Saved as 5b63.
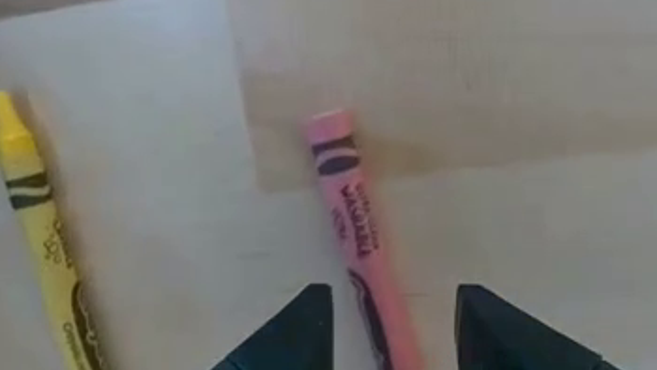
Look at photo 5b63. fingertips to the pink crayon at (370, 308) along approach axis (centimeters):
1.9
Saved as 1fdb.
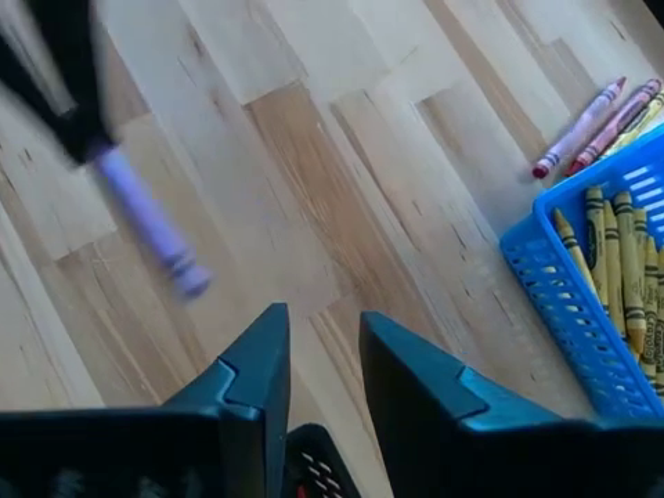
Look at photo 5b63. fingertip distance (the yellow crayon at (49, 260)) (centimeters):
8.6
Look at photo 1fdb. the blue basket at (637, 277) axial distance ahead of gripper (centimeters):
12.8
